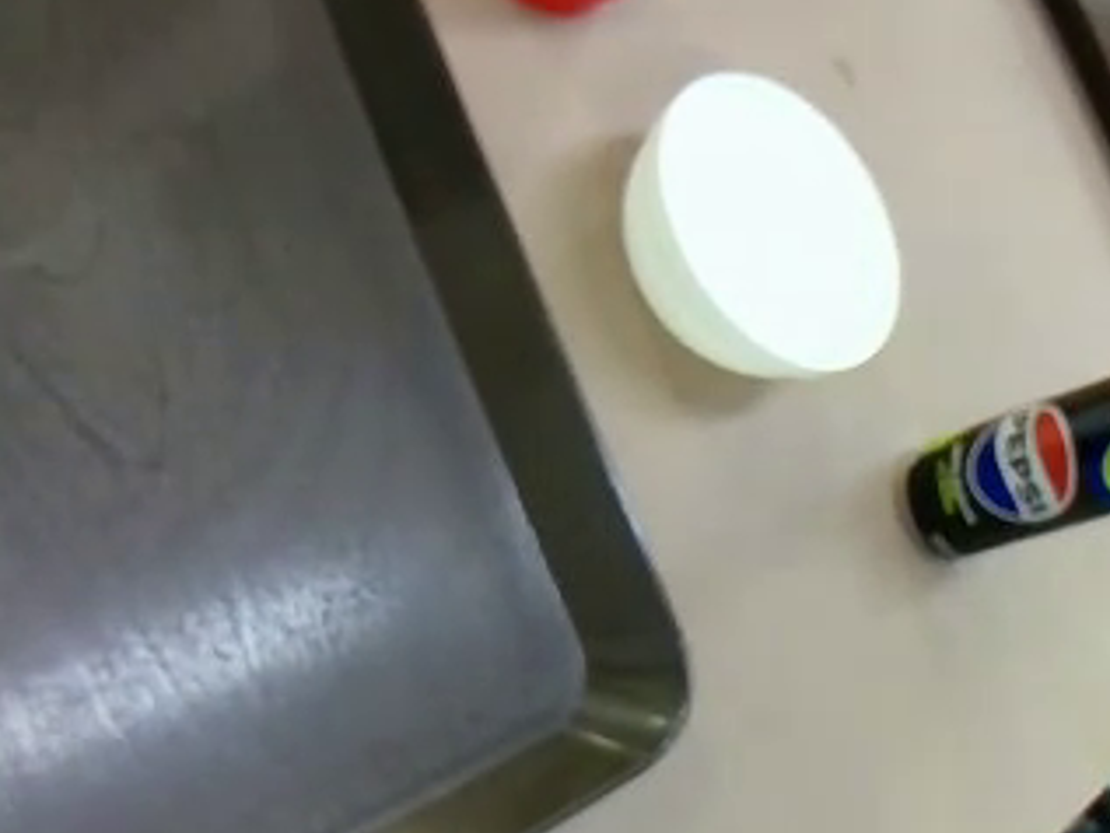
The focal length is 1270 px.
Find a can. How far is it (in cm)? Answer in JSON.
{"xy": [1087, 453], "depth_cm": 43.8}
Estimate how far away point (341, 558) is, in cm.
34.4
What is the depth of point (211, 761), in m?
0.30
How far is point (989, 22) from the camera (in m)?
0.67
